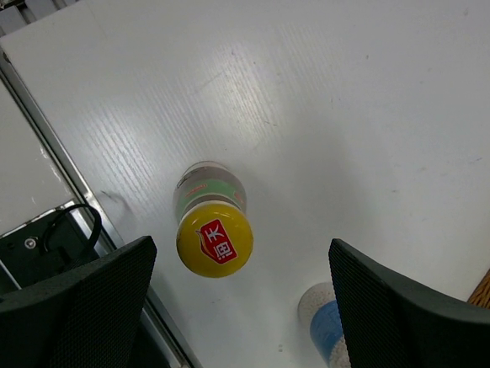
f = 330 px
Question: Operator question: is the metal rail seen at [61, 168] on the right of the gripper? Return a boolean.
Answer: false

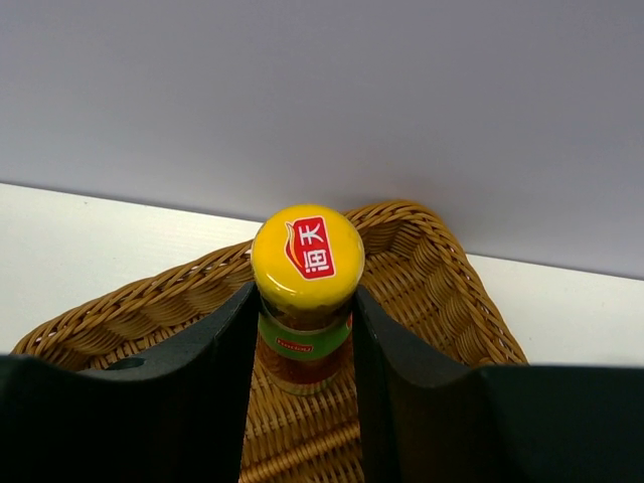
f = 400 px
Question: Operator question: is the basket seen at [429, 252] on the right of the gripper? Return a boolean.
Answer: true

